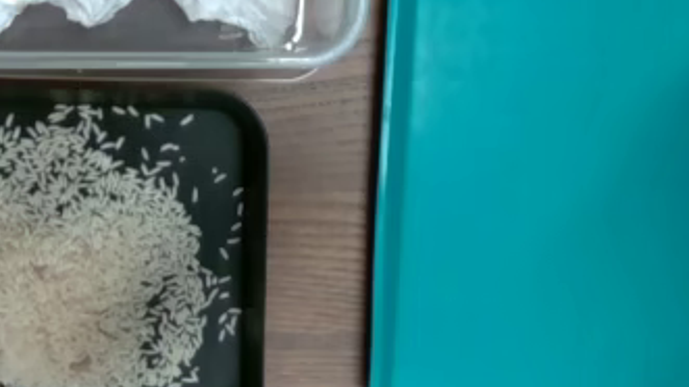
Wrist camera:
Pixel (369,244) has a depth from the camera of 34 cm.
From the look of it, pixel (148,144) is 32 cm from the camera.
In camera coordinates, pixel (207,277) has a depth of 33 cm.
The camera sees pixel (334,277) at a depth of 34 cm.
The z-distance from the camera to pixel (254,150) is 32 cm.
The depth of pixel (61,302) is 32 cm.
The camera is separated from pixel (73,152) by 31 cm.
